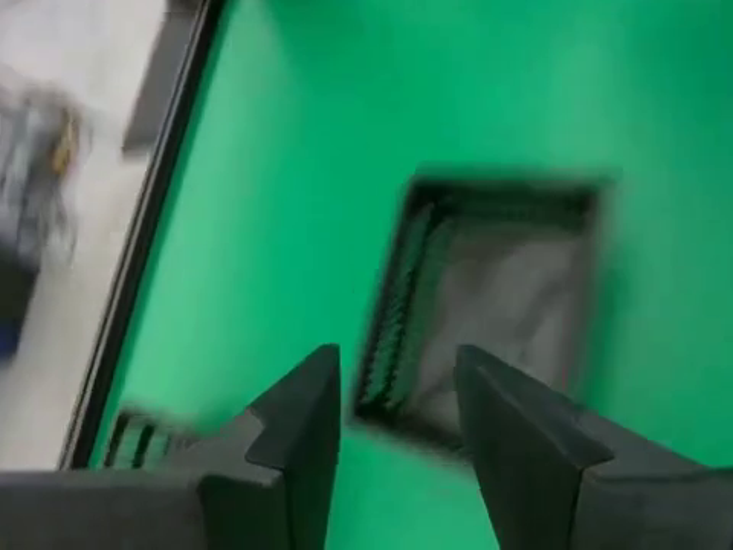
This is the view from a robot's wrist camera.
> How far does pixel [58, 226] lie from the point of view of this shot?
2.26 m
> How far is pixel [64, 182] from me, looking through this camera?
2.34 m
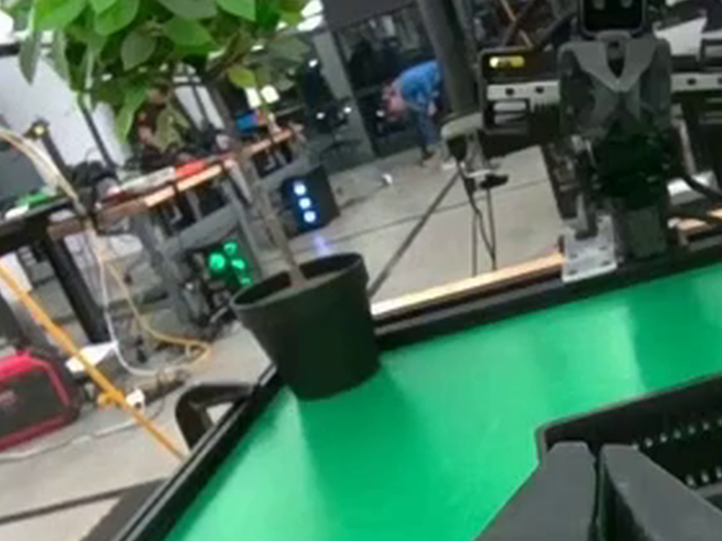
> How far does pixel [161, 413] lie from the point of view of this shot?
3.80 m
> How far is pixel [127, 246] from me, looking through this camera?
5.15 m
